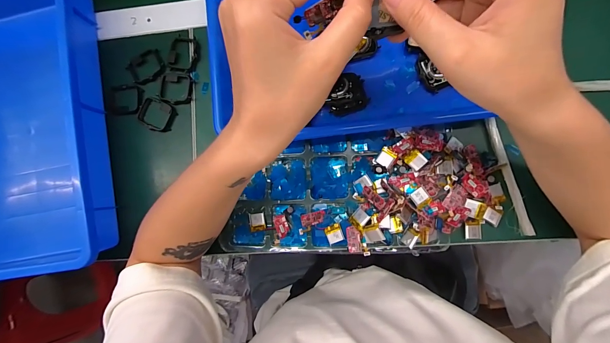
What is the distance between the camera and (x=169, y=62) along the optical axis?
374mm

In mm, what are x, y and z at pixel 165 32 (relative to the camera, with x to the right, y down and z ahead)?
(-186, -186, 390)

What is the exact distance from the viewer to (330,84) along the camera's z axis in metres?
0.169

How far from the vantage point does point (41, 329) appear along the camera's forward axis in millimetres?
998

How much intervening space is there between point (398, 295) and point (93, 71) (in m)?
0.467

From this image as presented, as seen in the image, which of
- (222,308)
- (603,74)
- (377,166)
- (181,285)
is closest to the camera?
(181,285)

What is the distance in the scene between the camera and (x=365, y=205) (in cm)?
32.9

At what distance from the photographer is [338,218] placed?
33.9 cm

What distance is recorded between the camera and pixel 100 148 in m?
0.368

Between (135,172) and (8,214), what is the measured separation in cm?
21.0

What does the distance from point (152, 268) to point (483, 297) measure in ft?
2.493

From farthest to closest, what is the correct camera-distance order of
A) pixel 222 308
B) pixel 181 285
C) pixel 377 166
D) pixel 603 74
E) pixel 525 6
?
pixel 222 308 → pixel 603 74 → pixel 377 166 → pixel 181 285 → pixel 525 6

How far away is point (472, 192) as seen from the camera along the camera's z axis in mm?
305

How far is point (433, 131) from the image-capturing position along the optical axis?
31.6 cm

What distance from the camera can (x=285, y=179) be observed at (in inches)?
13.73

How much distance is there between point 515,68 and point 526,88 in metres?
0.014

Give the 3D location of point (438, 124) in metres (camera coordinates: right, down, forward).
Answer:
(0.150, -0.052, 0.321)

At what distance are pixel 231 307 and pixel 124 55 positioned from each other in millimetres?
766

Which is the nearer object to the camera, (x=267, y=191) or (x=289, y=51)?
(x=289, y=51)

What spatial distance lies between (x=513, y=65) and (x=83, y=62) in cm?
44.1

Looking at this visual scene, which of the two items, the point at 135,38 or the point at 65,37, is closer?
the point at 65,37

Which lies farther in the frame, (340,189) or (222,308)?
(222,308)

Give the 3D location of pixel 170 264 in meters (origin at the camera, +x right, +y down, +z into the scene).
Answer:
(-0.131, 0.091, 0.285)
